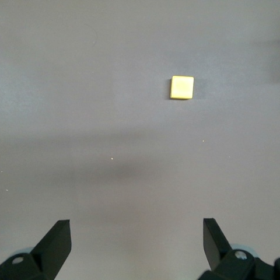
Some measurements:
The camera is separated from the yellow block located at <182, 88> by 0.53 m.
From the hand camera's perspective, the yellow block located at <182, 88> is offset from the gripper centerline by 0.14 m up.
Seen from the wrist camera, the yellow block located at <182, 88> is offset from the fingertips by 0.09 m to the right.
